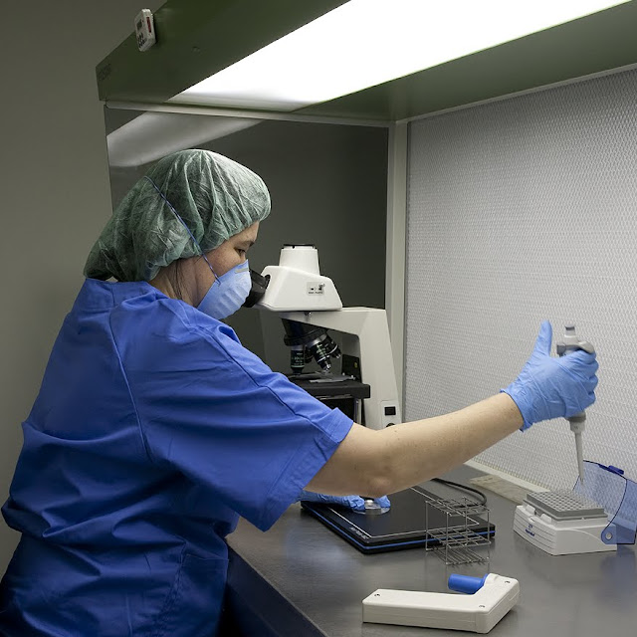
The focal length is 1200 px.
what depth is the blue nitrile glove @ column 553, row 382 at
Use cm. That's 174.7 centimetres.
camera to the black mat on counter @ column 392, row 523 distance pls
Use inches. Somewhere near 76.1 inches.
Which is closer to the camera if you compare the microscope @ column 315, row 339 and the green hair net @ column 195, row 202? I'd say the green hair net.
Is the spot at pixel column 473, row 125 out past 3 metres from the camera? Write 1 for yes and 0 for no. 0
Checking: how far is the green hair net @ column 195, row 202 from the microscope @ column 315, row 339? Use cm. 56.1 centimetres
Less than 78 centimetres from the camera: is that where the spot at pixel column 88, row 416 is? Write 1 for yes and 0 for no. 0
